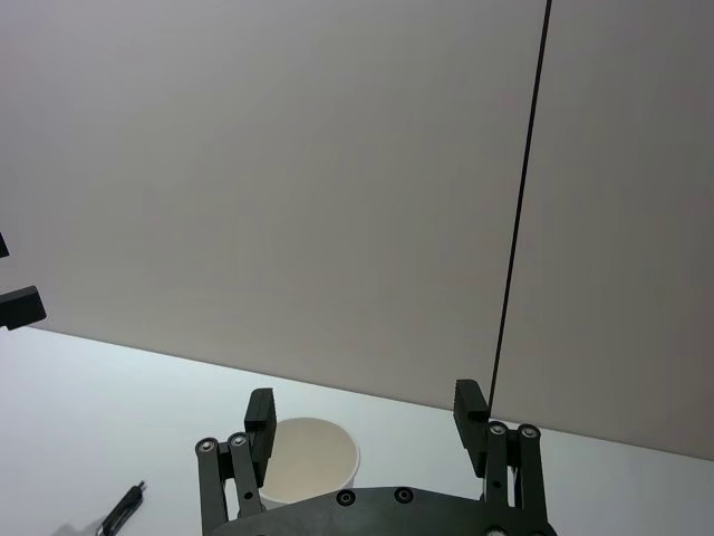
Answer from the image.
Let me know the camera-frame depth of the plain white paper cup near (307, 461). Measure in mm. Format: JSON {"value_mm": 370}
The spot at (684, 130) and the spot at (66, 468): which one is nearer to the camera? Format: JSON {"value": "spot at (684, 130)"}
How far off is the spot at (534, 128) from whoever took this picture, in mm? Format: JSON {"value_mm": 422}
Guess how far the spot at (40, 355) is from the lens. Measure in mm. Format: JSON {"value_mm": 633}
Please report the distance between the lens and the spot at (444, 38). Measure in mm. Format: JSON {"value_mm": 418}
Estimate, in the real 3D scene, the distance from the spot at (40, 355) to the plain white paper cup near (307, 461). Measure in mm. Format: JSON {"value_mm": 494}
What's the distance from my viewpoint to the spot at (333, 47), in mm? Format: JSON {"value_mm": 449}
